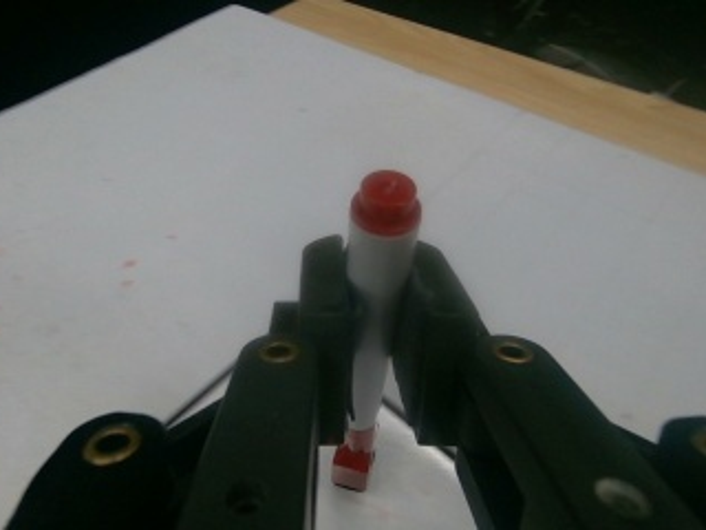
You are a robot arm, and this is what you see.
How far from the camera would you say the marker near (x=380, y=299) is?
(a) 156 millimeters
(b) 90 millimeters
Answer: (b) 90 millimeters
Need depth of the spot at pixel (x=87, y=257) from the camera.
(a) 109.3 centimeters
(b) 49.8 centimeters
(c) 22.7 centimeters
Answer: (c) 22.7 centimeters
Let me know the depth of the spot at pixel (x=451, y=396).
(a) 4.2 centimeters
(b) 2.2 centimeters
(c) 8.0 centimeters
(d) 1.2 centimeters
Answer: (c) 8.0 centimeters
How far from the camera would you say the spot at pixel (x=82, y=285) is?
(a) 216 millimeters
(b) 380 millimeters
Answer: (a) 216 millimeters
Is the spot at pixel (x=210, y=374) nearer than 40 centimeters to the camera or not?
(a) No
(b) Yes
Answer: (b) Yes
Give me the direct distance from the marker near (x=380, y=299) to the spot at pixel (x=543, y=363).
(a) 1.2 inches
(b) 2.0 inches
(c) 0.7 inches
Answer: (a) 1.2 inches
